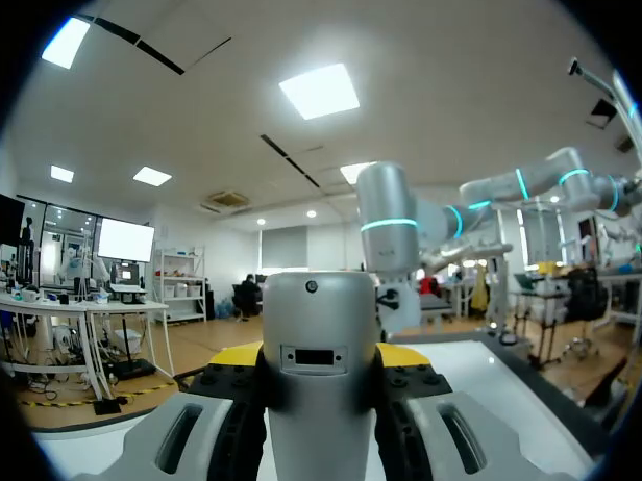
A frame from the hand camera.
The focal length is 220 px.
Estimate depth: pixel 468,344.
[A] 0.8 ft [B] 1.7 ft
B
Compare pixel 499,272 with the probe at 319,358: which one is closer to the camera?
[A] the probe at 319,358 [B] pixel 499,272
A
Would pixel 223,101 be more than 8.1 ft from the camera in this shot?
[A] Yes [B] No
B
